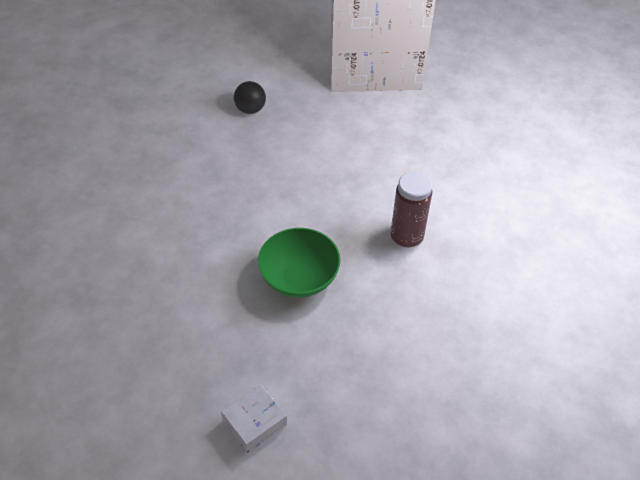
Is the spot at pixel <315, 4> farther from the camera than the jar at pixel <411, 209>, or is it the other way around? spot at pixel <315, 4>
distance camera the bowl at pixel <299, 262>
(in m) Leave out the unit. 1.32
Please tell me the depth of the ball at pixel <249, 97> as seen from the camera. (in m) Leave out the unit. 1.51
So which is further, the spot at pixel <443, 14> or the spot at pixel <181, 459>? spot at pixel <443, 14>
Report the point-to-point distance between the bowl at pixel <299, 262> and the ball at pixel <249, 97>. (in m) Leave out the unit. 0.40
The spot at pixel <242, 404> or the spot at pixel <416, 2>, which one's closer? spot at pixel <242, 404>
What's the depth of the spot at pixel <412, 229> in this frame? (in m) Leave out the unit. 1.30
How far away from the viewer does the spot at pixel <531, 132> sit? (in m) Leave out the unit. 1.54
